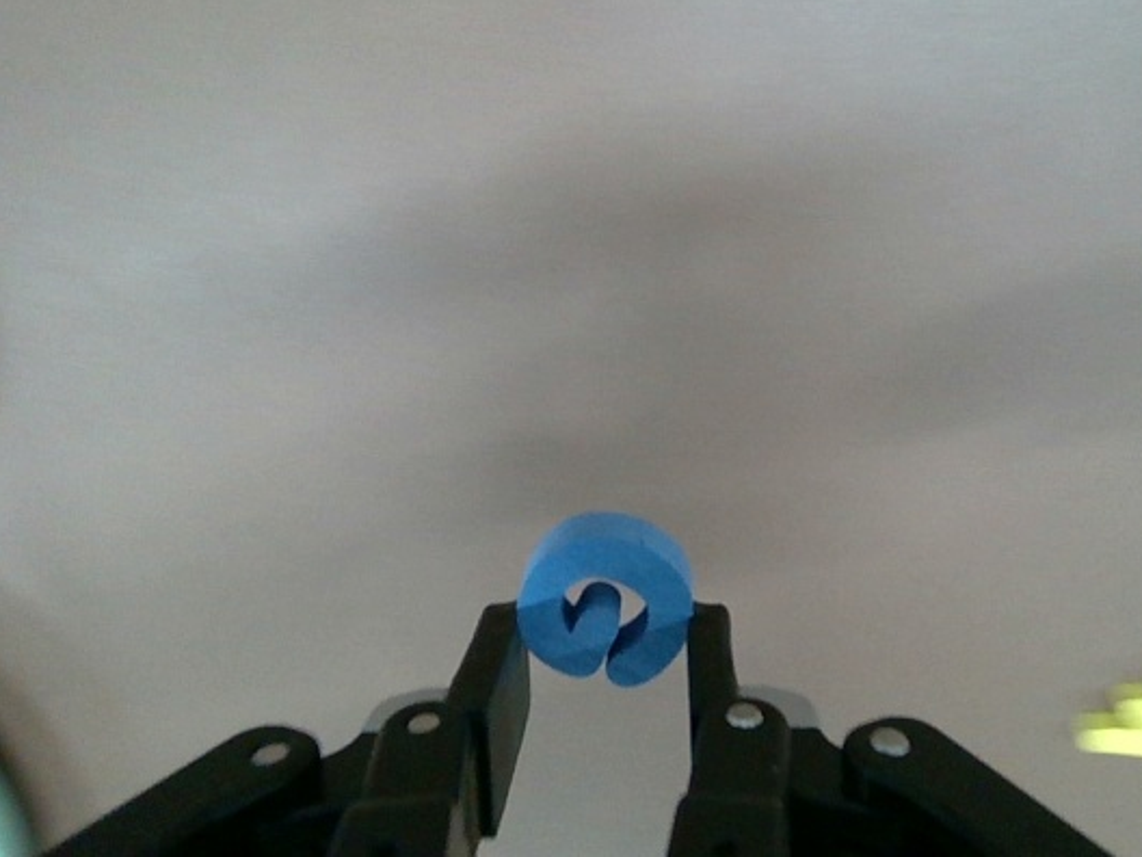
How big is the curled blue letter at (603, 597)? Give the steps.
Actual span ~ 3.0 cm
Edges: (526, 571), (687, 625)
Span in the image = sqrt((687 - 526)**2 + (625 - 571)**2) = 170 px
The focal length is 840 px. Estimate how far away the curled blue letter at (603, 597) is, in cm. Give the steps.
Depth = focal length * actual span / span in the image = 840 * 3.0 / 170 = 14.8 cm
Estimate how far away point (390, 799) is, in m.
0.094
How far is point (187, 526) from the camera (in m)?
0.288
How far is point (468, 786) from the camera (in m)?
0.112
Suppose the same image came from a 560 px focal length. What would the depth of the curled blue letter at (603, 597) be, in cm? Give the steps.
Depth = focal length * actual span / span in the image = 560 * 3.0 / 170 = 9.9 cm
